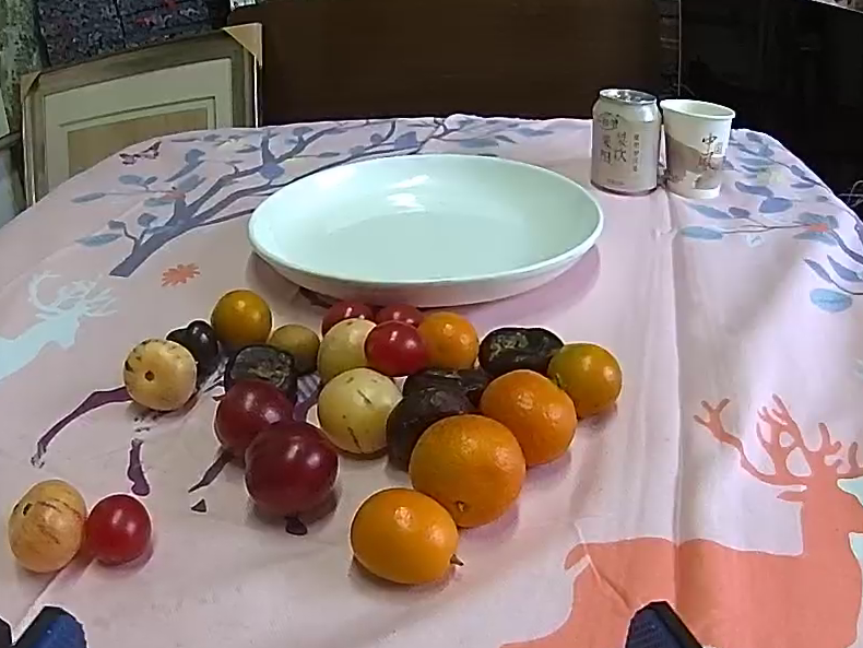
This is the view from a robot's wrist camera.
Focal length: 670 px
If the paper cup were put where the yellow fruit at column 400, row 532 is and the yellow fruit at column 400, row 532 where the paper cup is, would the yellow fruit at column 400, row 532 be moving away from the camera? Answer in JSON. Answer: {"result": "yes"}
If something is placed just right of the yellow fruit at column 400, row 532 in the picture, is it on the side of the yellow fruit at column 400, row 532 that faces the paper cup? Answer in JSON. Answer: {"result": "yes"}
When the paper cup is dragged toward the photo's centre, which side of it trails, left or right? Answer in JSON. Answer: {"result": "right"}
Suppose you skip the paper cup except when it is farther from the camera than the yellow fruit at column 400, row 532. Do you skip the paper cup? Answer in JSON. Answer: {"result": "no"}
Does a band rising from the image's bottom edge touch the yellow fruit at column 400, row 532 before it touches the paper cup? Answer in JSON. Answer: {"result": "yes"}
